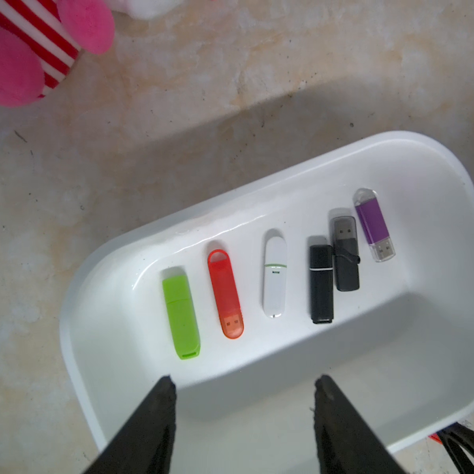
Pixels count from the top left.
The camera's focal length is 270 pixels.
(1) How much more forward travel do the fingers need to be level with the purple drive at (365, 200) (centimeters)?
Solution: 13.6 centimeters
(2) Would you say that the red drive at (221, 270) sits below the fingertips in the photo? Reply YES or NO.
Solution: NO
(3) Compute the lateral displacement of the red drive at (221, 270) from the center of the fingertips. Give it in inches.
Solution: 1.0 inches to the left
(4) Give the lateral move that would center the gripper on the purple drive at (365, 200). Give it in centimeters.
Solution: 8.7 centimeters to the right
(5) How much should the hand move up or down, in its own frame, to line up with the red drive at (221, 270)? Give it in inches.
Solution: 0.9 inches down
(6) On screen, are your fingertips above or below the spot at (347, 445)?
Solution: above
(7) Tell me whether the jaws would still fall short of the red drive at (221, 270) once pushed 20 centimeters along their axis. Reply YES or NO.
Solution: NO
